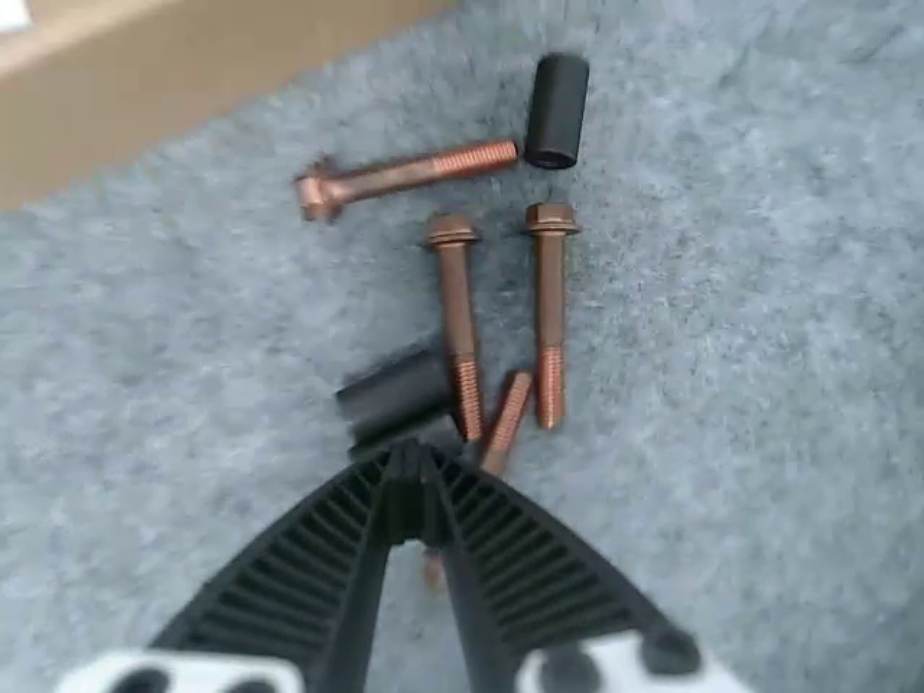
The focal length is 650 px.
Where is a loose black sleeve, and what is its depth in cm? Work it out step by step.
Pixel: (556, 109)
Edges: (548, 169), (564, 54)
Apparent size = sqrt((564 - 548)**2 + (169 - 54)**2) = 116 px
Physical size ~ 3.7 cm
Depth = focal length * physical size / apparent size = 650 * 3.7 / 116 = 20.7 cm
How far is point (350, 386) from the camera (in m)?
0.207
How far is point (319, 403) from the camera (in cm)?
21.7
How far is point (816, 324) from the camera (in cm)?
23.8
